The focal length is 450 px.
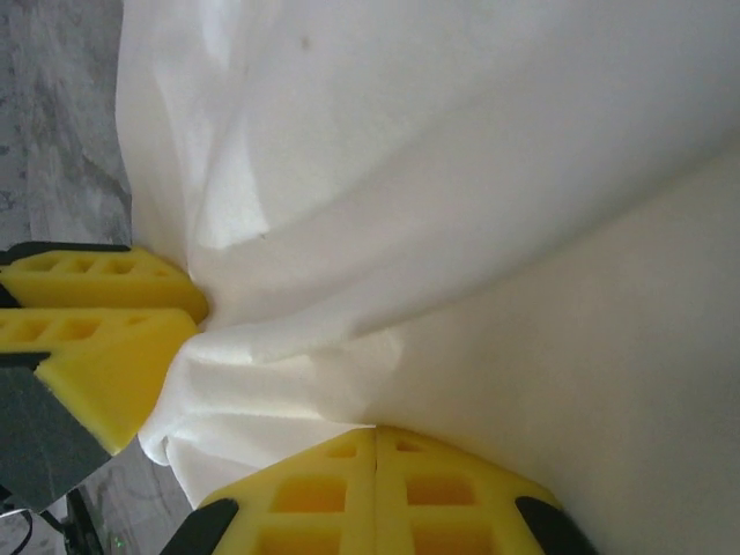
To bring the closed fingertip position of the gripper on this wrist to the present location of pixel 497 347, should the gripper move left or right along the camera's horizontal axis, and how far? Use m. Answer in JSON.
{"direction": "right", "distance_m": 0.020}

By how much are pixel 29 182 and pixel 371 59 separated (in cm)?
53.2

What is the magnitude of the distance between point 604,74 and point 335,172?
0.05 metres

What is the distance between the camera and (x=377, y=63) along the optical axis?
0.248 ft

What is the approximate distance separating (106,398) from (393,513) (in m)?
0.09

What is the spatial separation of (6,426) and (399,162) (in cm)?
12.1

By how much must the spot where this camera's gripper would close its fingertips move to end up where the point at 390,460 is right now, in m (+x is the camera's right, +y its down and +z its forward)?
(0.002, -0.005, -0.018)

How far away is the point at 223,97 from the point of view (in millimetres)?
114

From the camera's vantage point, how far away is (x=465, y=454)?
0.08 m

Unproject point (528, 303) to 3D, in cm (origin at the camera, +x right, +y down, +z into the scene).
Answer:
(2.5, 0.4, 7.1)

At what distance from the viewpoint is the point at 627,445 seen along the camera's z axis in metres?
0.07

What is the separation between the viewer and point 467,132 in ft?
0.23

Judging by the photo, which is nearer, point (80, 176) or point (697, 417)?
point (697, 417)

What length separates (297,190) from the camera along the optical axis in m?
0.10

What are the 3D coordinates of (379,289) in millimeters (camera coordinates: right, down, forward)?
(1, 2, 81)

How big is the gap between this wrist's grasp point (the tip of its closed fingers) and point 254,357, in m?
0.03

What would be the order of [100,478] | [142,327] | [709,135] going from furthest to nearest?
[100,478], [142,327], [709,135]

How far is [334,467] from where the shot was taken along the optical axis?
7.3cm

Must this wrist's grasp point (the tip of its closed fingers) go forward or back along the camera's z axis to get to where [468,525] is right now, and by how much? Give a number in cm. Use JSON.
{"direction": "back", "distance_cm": 3.4}

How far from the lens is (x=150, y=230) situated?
157 millimetres

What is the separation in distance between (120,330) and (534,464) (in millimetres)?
109

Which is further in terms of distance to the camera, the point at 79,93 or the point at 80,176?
the point at 80,176

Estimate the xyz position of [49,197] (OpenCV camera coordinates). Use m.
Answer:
(-0.282, -0.071, 0.391)

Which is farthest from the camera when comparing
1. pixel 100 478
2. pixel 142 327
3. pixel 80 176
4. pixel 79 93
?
pixel 100 478

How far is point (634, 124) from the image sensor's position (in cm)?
5.7

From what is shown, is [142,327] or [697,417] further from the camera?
[142,327]
